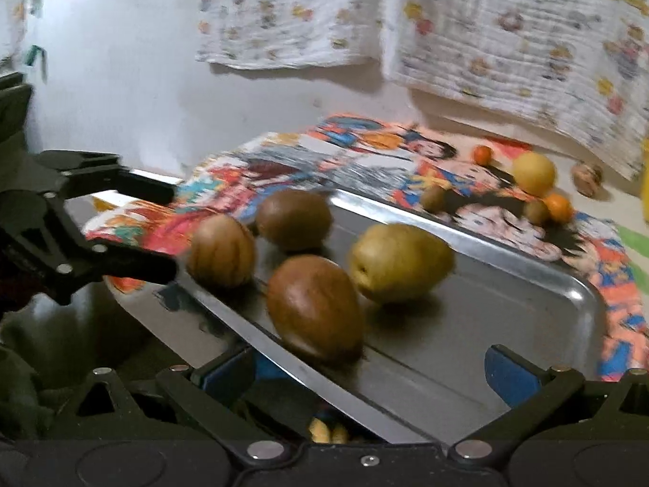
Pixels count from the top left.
With one ping from a sonar on the camera, would it pick up the echo off the pear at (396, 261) after the one off the yellow fruit at (533, 171)?
Options: yes | no
no
As a shutter curtain closes across the frame starting from the right, which is hidden last, the pear or the yellow fruit at (533, 171)?
Options: the pear | the yellow fruit
the pear
To bring the yellow fruit at (533, 171) into the middle of the view after focusing on the pear, should I tell the operator to pan left or right?
Options: right | left
right
For a time-of-flight sensor at the lens, would the pear or the yellow fruit at (533, 171) return its echo earlier? Answer the yellow fruit at (533, 171) or the pear.
Options: the yellow fruit | the pear
the pear
